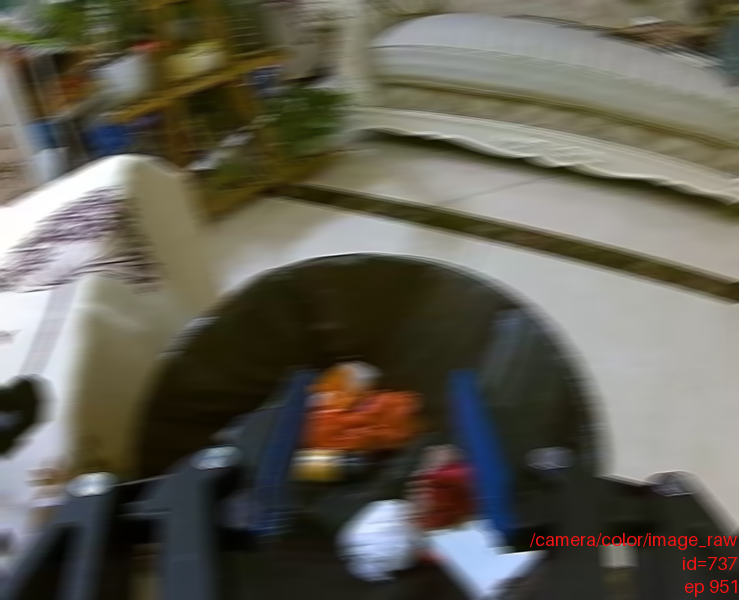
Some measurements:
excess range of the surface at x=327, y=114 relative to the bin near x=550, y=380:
1067 mm
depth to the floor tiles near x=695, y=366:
767 mm
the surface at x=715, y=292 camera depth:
902 mm
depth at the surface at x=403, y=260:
316 mm
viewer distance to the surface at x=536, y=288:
1011 mm
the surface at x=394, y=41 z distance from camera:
1222 mm
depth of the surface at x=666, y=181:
1104 mm
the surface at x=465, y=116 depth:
1310 mm
